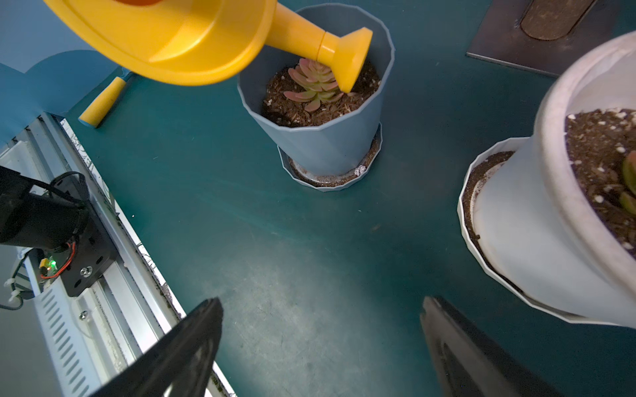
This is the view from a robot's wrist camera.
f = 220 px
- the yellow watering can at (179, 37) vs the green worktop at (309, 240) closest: yellow watering can
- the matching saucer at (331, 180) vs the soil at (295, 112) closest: soil
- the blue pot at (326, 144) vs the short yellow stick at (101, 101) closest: blue pot
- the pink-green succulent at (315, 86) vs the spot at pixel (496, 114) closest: pink-green succulent at (315, 86)
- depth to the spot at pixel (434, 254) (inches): 9.5
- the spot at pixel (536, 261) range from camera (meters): 0.163
